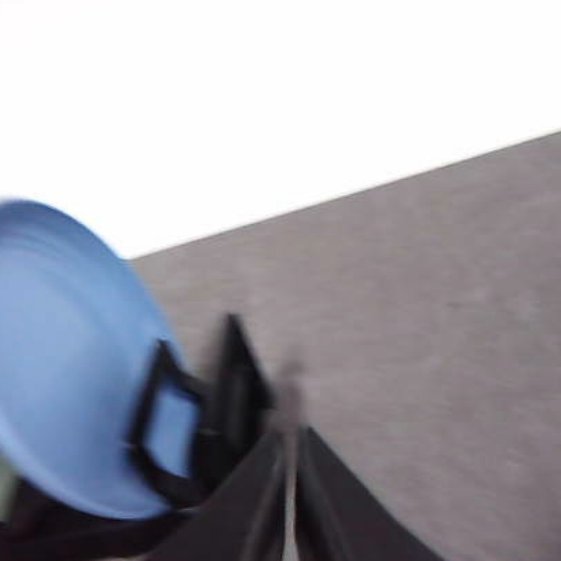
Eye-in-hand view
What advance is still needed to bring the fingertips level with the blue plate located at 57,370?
21.8 cm or so.
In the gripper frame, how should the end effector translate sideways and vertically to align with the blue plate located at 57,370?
The gripper should go 13.4 cm left and 9.7 cm down.
